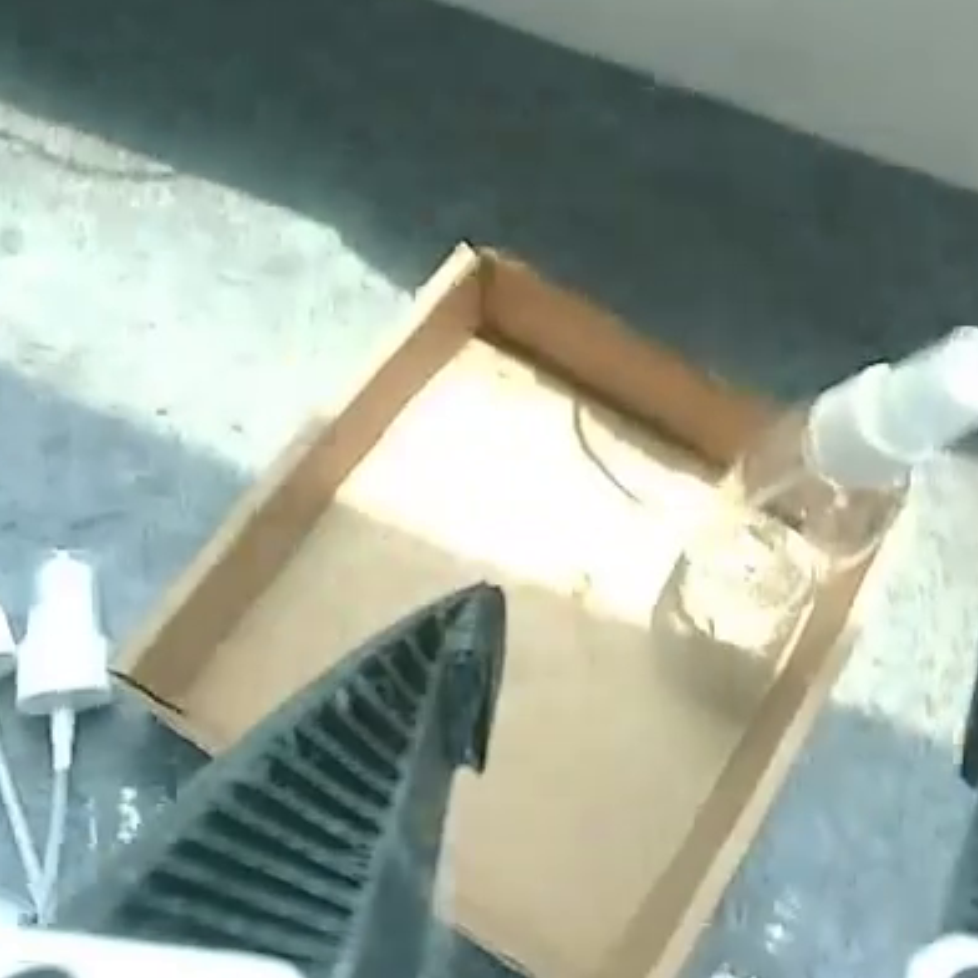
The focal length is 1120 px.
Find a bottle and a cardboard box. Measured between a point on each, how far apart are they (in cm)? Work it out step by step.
Bottle: pixel (810, 498), depth: about 25.3 cm
Cardboard box: pixel (528, 449), depth: about 34.5 cm
Difference across the image: about 7.0 cm
Depth difference = 34.5 - 25.3 = 9.2 cm
Total distance = sqrt(difference across the image^2 + depth difference^2) = sqrt(7.0^2 + 9.2^2) = 11.6 cm
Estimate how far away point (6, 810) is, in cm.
29.5
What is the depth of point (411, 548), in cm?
32.9
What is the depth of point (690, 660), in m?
0.32
